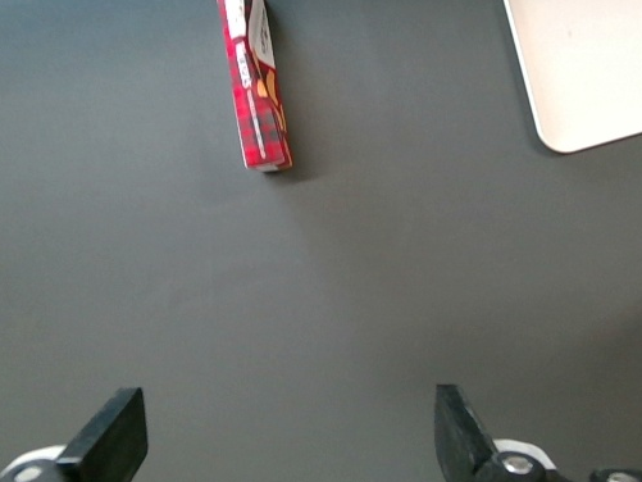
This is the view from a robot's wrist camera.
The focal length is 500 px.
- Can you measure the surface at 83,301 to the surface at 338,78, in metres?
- It comes to 0.416m.
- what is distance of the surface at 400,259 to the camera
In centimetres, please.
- Close to 59.8cm.
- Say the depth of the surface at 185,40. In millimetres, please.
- Maybe 598mm.
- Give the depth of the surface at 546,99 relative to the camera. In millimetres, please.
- Roughly 582mm.
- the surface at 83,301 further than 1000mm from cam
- No.
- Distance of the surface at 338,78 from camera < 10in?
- No.
